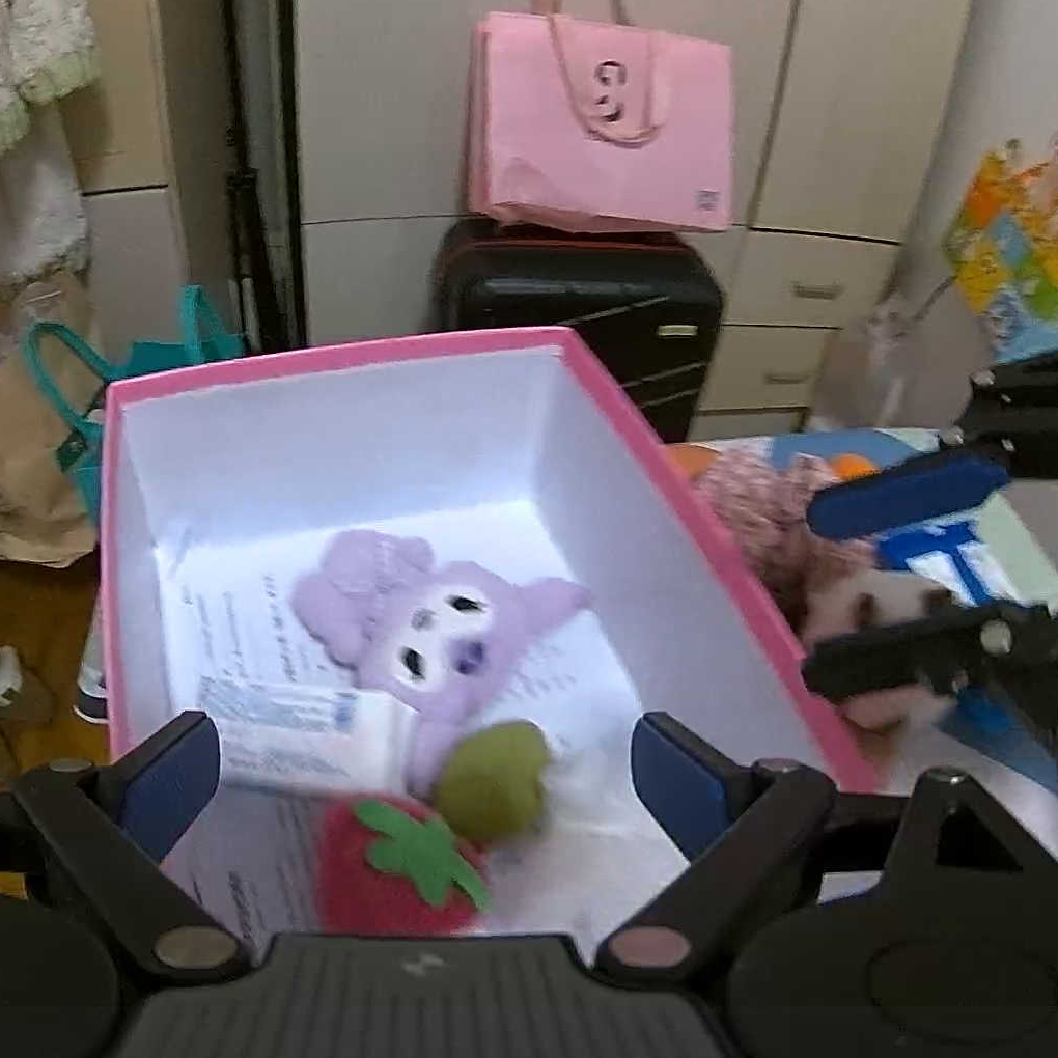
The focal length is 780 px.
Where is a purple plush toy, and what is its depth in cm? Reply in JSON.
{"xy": [440, 639], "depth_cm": 30.4}
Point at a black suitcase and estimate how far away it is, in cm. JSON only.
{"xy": [642, 298], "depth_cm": 87.3}
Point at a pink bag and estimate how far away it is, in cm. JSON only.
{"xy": [595, 124], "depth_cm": 80.4}
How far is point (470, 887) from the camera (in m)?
0.24
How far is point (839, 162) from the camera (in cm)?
97.2
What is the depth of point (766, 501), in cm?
37.3
